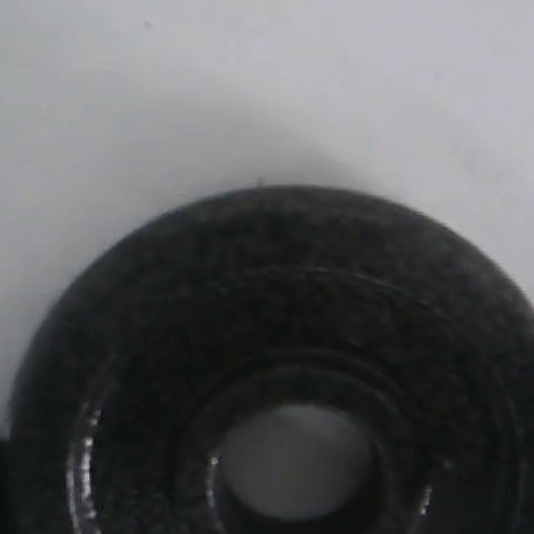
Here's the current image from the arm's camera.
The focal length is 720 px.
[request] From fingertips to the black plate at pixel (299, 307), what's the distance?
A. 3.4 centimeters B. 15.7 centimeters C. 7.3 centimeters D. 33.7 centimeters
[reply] A
